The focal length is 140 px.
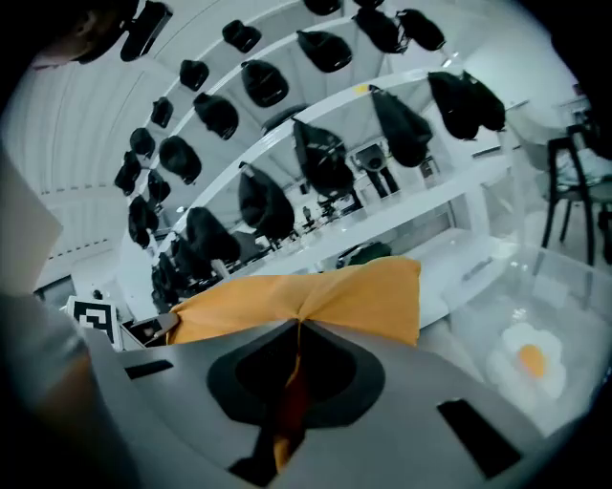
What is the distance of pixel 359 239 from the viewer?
0.42 meters

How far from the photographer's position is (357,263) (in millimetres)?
721

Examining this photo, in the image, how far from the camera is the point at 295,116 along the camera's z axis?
1.094 ft

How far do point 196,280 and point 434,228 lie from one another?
1.53 m

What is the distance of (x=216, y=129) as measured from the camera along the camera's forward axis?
0.38m

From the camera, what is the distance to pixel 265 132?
542 millimetres

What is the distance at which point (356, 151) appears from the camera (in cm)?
82.6

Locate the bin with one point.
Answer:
[564,287]

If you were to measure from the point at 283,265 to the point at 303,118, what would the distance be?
1.512 ft

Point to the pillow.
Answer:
(335, 291)

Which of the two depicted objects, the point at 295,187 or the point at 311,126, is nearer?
the point at 311,126

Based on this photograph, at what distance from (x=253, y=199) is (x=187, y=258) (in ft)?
1.31

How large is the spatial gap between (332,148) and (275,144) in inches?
7.28

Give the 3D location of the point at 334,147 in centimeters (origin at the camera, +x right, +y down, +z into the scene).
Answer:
(7.5, -24.8, 30.7)

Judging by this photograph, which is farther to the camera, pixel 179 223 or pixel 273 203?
pixel 179 223

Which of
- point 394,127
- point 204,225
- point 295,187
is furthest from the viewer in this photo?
point 295,187

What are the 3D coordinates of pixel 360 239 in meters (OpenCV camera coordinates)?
(0.172, -0.028, 0.415)

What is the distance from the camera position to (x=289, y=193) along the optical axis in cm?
98.3

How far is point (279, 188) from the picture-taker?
35.8cm
